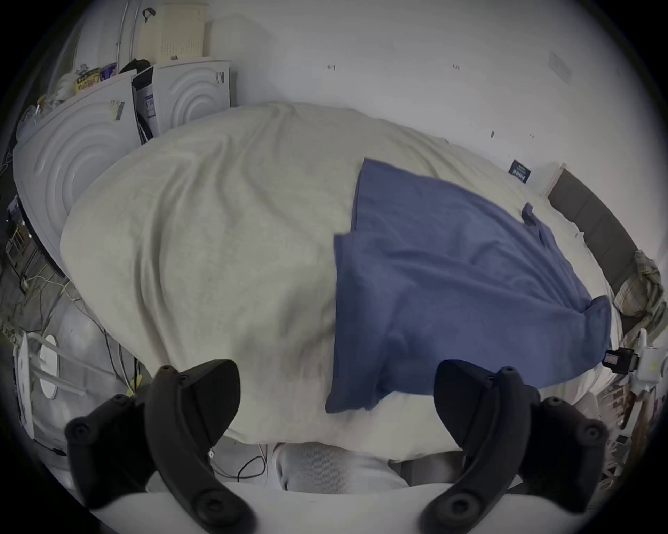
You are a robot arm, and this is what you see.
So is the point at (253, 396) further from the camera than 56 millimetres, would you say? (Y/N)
Y
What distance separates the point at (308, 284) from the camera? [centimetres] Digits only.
16.1
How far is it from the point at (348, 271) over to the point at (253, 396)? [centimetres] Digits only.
12.4
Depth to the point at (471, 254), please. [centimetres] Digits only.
19.9
